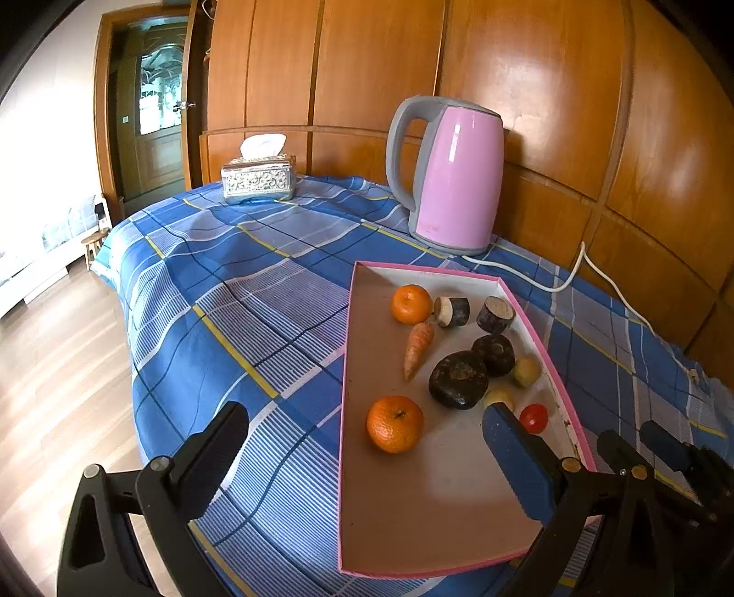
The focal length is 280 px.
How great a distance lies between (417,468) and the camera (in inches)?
6.53

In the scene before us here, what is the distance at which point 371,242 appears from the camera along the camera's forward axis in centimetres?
41.4

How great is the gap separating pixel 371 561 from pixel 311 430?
99 mm

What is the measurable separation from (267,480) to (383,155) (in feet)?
2.204

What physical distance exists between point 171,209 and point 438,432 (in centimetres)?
71.5

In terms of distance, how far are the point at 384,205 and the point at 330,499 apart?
533 millimetres

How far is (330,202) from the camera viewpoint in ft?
1.748

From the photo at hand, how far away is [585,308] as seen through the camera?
1.157 feet

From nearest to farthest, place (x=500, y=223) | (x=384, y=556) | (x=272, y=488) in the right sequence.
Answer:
(x=384, y=556), (x=272, y=488), (x=500, y=223)

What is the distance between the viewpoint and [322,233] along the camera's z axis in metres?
0.434

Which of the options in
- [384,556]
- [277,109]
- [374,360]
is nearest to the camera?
[384,556]

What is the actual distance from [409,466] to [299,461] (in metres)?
0.073

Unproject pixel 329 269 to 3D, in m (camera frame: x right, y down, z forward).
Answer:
(-0.045, -0.063, 0.353)

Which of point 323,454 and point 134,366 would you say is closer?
point 323,454

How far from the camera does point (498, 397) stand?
19.3cm

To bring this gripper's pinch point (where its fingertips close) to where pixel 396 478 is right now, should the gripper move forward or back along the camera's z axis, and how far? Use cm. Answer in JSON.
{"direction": "forward", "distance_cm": 3.0}

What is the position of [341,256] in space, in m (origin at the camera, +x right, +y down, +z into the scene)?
(-0.032, -0.087, 0.380)

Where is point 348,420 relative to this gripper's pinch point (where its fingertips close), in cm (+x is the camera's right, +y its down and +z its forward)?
(-1.1, 3.7, 6.0)

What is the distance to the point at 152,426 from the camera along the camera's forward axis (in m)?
0.207

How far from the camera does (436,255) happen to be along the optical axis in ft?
1.302

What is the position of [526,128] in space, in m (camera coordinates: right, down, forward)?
(0.301, -0.355, 0.370)

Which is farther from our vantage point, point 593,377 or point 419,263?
point 419,263

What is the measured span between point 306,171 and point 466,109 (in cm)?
58.1

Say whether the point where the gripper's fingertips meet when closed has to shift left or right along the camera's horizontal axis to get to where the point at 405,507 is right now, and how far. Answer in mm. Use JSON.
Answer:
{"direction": "right", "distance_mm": 25}

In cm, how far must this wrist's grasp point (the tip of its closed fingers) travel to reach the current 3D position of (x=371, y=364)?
10.2

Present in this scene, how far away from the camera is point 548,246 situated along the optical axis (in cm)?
45.9
